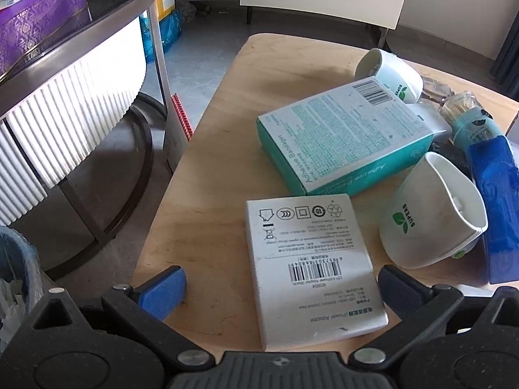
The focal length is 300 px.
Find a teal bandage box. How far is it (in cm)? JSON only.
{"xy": [345, 137], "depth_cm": 17.8}
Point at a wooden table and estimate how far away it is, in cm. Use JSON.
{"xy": [204, 183], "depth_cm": 19.9}
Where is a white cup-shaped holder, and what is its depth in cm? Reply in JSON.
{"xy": [430, 213], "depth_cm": 13.4}
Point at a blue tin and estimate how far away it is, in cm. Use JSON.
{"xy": [502, 207], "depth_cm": 14.2}
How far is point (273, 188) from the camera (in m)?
0.200
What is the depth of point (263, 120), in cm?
18.6
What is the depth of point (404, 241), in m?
0.150
